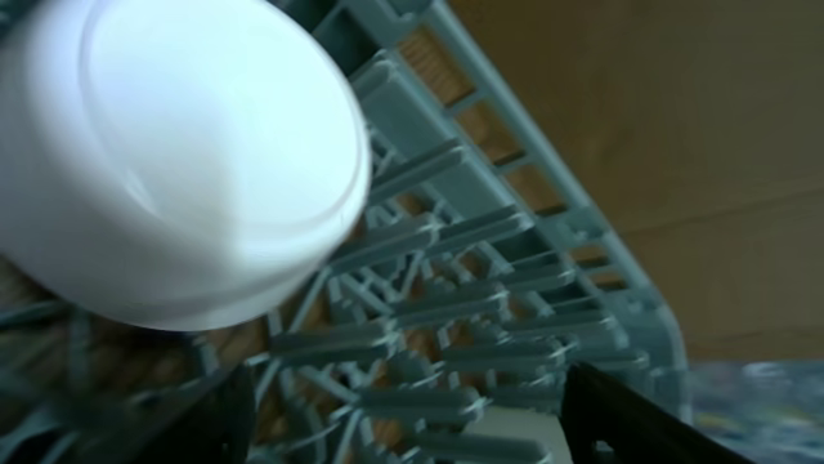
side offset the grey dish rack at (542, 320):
10.5cm to the right.
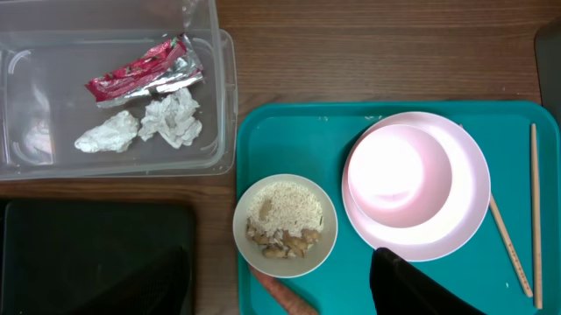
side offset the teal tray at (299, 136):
2.3cm to the right.
